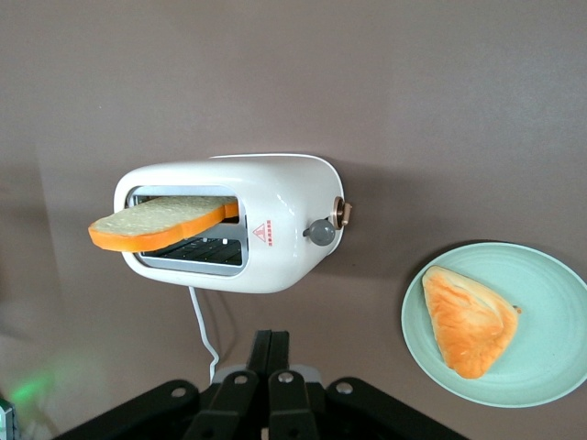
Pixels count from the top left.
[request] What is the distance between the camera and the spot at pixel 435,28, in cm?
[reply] 37.7 cm
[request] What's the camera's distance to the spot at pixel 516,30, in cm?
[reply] 35.1 cm
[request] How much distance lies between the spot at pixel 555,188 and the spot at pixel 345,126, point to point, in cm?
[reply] 23.5 cm
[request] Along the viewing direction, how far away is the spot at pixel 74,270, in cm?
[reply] 67.6 cm
